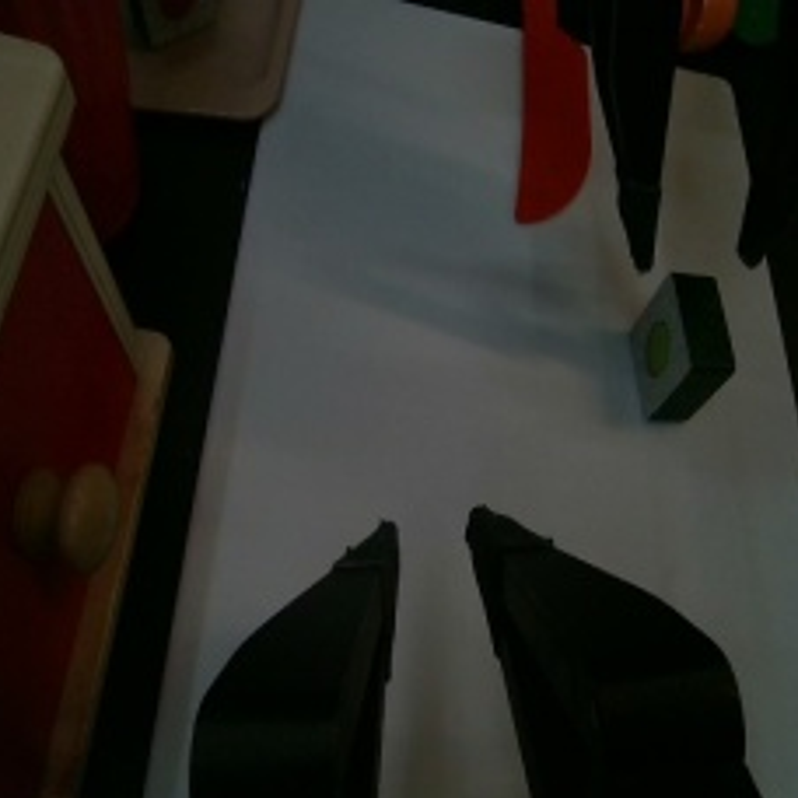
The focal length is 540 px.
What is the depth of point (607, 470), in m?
0.238
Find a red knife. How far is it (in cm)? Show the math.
Location: (547, 127)
Opposite edges: (522, 111), (589, 113)
Apparent size = √((589 − 522)² + (113 − 111)²) = 67 px
True size ≈ 3.9 cm
Depth = focal length × true size / apparent size = 540 × 3.9 / 67 = 31.4 cm
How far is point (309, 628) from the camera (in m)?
0.090
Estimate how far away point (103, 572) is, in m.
0.192
